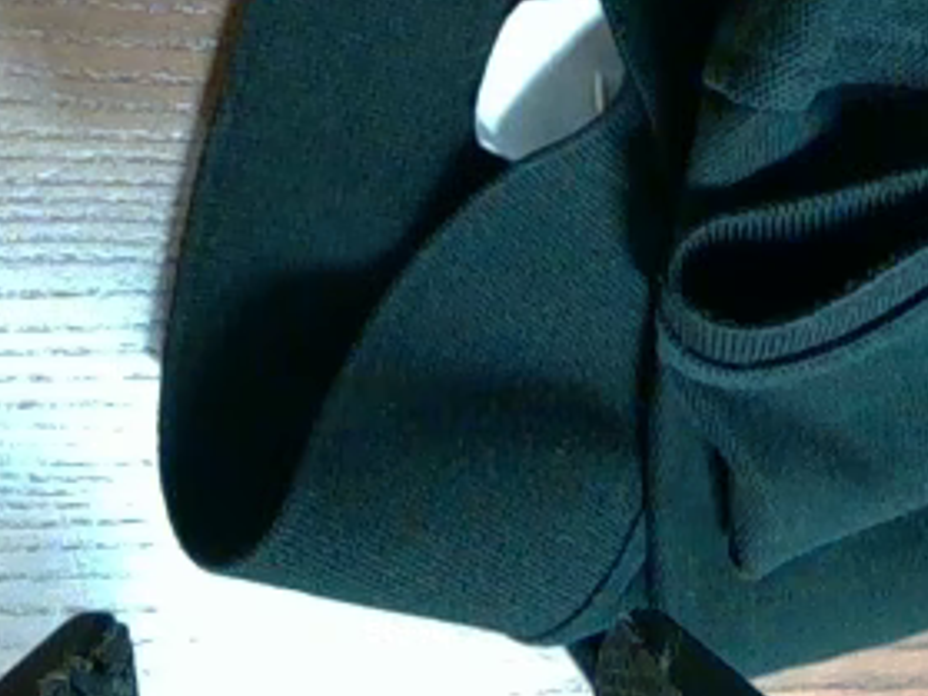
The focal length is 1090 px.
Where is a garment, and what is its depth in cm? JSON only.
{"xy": [829, 184], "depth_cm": 15.2}
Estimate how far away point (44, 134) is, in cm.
16.2
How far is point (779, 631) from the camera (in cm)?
19.4
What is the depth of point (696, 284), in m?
0.16
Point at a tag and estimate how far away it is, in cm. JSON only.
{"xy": [547, 64], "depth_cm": 16.6}
